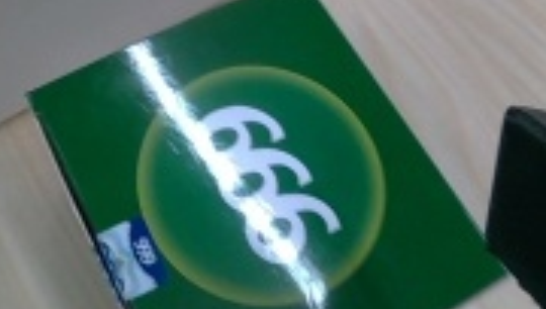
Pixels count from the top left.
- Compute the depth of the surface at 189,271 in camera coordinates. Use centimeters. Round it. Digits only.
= 14
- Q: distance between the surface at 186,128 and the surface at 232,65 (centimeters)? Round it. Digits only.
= 2
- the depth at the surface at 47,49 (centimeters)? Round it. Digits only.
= 19
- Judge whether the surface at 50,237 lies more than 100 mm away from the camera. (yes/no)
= Yes
